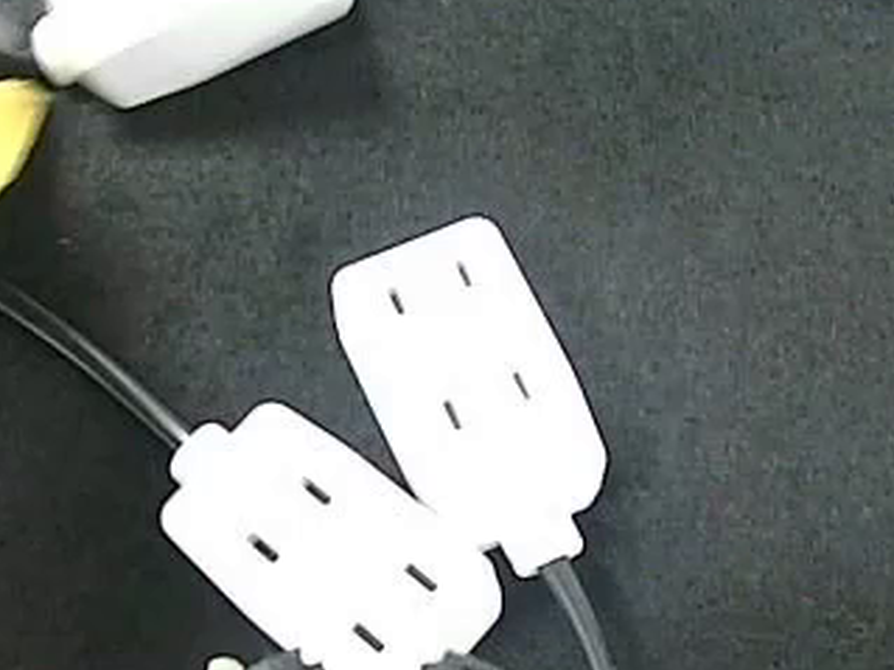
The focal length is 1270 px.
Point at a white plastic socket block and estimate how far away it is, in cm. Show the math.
Pixel: (455, 351)
Edge pixels: (403, 246), (554, 559)
Apparent size = sqrt((554 - 403)**2 + (559 - 246)**2) = 348 px
Real size ~ 5.6 cm
Depth = focal length * real size / apparent size = 1270 * 5.6 / 348 = 20.4 cm
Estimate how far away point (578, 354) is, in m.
0.217
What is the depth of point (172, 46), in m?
0.219
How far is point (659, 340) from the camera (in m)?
0.217
